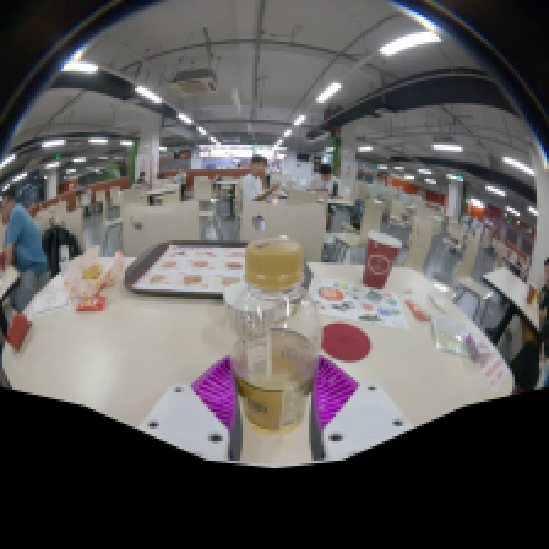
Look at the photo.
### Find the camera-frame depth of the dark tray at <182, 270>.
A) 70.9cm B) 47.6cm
B) 47.6cm

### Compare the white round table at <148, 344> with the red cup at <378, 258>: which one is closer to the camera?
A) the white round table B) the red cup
A) the white round table

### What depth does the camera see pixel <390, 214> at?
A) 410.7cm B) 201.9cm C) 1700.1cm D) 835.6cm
A) 410.7cm

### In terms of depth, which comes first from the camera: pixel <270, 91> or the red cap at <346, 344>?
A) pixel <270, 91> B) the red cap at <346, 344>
B) the red cap at <346, 344>

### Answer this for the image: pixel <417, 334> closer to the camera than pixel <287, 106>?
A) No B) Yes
B) Yes

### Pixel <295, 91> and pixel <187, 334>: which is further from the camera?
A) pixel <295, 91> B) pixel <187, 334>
A) pixel <295, 91>

